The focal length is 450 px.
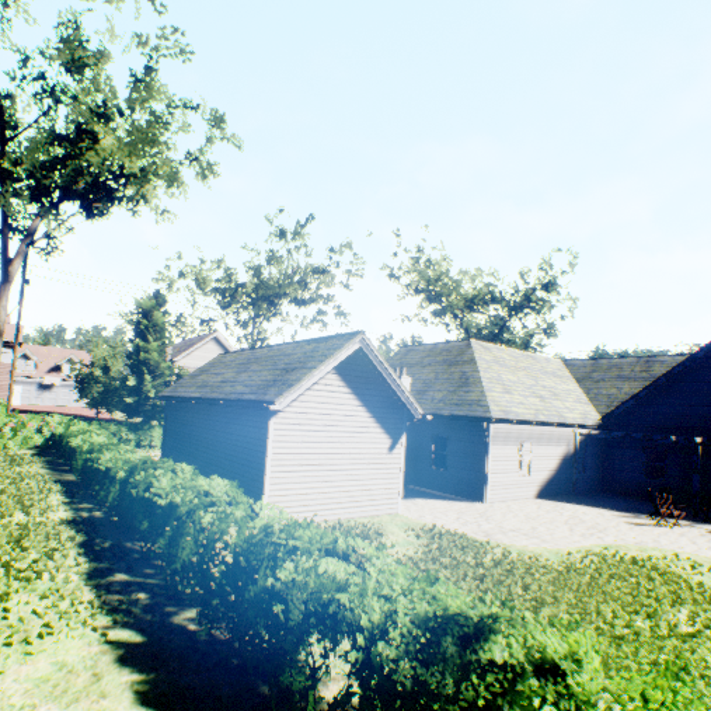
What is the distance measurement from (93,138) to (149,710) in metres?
25.5

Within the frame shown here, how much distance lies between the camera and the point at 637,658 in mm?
6500

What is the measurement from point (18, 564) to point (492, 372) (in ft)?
66.8

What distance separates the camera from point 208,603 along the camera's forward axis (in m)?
6.05

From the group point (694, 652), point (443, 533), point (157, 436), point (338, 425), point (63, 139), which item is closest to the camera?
point (694, 652)

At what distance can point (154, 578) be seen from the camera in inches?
303

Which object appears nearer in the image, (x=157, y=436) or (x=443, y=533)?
(x=443, y=533)

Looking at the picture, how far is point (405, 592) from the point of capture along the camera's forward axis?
414 centimetres

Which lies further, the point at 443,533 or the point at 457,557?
the point at 443,533

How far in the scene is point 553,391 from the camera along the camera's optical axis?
81.9 feet

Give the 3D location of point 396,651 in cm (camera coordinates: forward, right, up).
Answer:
(330, 31, -226)

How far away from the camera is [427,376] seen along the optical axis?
24299 mm

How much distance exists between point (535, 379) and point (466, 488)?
372 inches

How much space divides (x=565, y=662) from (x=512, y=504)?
16601 millimetres

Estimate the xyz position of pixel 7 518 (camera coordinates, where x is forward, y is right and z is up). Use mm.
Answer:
(9813, -8069, -3791)

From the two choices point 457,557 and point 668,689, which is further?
point 457,557

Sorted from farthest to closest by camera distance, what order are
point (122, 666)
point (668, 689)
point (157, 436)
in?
point (157, 436) > point (122, 666) > point (668, 689)

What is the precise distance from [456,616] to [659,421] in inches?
927

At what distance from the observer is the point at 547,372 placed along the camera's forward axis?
91.6 ft

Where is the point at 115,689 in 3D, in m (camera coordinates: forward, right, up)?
(4.56, -2.62, -3.65)

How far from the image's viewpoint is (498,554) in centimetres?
1119

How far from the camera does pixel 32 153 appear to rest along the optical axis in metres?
17.3

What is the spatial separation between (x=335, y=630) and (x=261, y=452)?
8.87 meters
